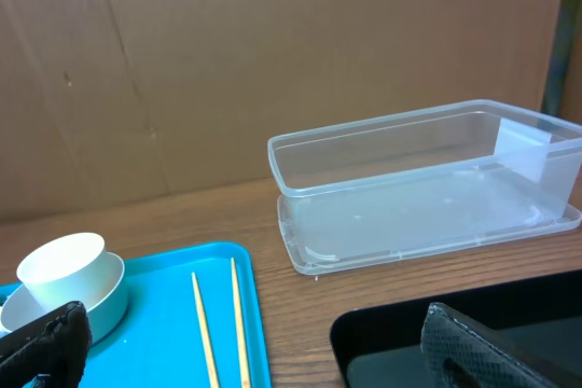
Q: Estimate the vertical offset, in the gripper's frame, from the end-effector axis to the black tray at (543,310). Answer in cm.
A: down 13cm
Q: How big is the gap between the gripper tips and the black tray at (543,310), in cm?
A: 30cm
